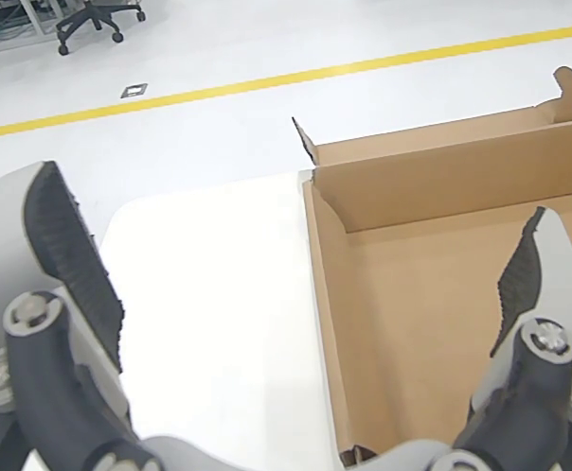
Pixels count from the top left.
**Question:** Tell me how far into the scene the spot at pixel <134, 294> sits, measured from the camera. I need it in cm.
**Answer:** 41.8 cm

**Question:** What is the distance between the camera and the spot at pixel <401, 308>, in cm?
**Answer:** 34.6 cm

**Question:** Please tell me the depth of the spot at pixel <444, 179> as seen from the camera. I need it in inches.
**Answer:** 15.2 in

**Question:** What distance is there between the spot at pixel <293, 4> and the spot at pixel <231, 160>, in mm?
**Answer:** 1550 mm

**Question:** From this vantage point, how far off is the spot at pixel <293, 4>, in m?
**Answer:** 2.741 m

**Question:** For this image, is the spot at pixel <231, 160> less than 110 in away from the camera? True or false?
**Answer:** true

